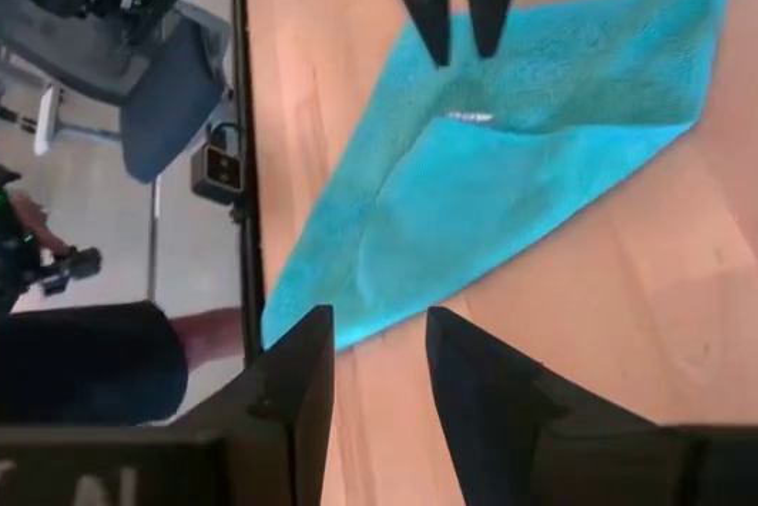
In this image, the teal towel located at (456, 184) sits on the gripper's right.
Projected onto the approach axis, the distance from the fingertips to the teal towel located at (456, 184) comes to 0.212 m.
